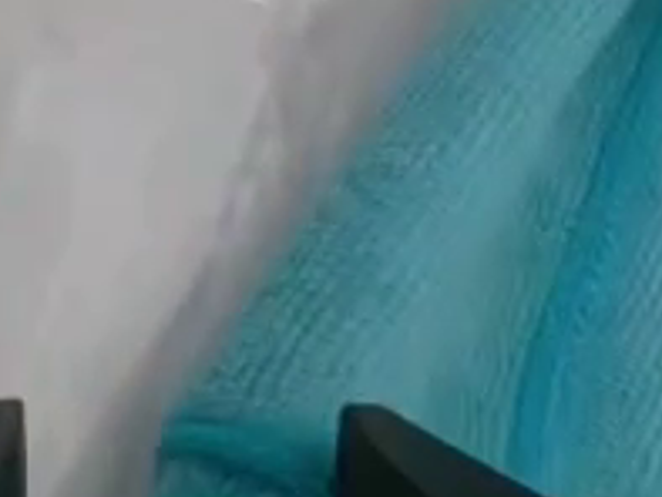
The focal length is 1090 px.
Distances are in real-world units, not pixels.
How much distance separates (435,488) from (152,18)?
11.0cm

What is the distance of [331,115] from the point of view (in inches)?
7.29

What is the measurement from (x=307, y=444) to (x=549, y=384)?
5.7 centimetres

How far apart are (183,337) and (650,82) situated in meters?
0.107

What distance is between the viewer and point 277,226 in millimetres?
173

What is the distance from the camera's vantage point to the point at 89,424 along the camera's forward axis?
147 millimetres

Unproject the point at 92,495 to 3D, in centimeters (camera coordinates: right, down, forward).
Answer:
(-3.2, 3.3, 14.5)

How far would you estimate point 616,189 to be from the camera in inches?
8.00

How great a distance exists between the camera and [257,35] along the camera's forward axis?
18.3cm

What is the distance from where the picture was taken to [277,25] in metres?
0.186

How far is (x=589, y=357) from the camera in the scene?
18.6cm

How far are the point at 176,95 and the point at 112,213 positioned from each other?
0.024 meters

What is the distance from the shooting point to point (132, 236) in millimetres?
160

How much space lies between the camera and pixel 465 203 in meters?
0.169

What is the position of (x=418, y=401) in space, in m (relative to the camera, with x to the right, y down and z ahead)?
(0.011, 0.021, 0.157)

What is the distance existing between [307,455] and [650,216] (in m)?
0.091

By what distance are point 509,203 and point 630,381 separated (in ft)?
0.112

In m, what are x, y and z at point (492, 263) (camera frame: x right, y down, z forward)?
(0.023, 0.002, 0.177)
